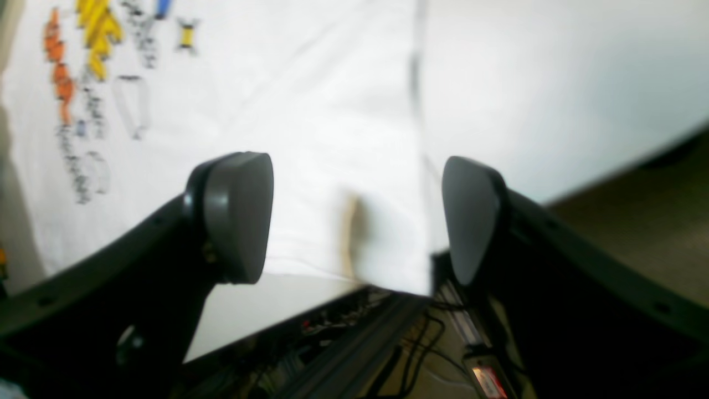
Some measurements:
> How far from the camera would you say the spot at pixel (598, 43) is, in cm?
11.2 cm
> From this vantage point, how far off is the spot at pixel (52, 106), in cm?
40.2 cm
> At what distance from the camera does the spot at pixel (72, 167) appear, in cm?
38.8 cm
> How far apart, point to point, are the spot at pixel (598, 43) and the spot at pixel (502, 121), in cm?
4.1 cm
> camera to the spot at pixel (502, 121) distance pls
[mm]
132 mm
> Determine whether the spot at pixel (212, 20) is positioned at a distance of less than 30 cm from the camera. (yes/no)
yes
